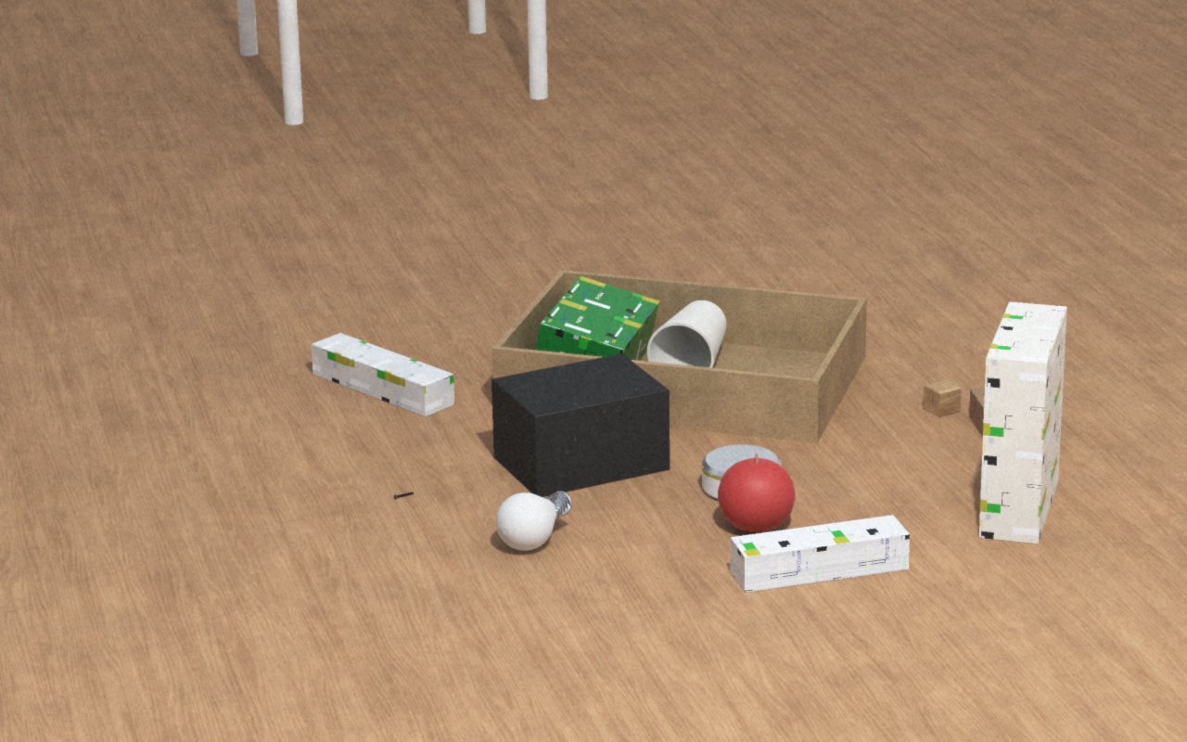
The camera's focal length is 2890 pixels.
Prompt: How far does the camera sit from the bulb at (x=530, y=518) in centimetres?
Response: Seen from the camera, the bulb at (x=530, y=518) lies at a depth of 295 cm.

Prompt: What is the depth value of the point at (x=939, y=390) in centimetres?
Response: The camera is separated from the point at (x=939, y=390) by 327 cm.

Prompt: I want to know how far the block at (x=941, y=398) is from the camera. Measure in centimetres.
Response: The camera sees the block at (x=941, y=398) at a depth of 327 cm.

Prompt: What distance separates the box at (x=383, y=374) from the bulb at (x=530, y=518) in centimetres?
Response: The estimated distance from the bulb at (x=530, y=518) to the box at (x=383, y=374) is 45 cm.

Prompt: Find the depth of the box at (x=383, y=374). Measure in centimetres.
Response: The distance from the camera to the box at (x=383, y=374) comes out to 333 cm.

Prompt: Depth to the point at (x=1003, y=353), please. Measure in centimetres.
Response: The image puts the point at (x=1003, y=353) at a depth of 292 cm.

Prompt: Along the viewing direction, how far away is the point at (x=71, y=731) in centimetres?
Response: The distance from the camera to the point at (x=71, y=731) comes out to 265 cm.

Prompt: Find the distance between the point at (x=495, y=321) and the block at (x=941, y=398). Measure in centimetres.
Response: Measured in 3D, the distance from the point at (x=495, y=321) to the block at (x=941, y=398) is 60 cm.

